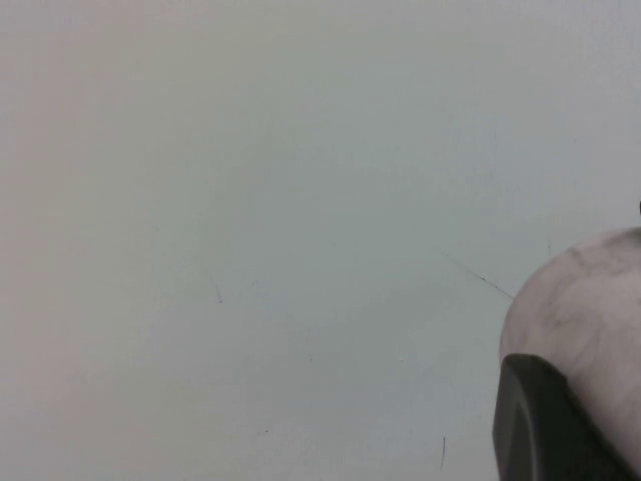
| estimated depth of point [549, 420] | 0.09 metres |
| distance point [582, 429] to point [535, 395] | 0.01 metres |
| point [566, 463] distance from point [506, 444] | 0.03 metres |
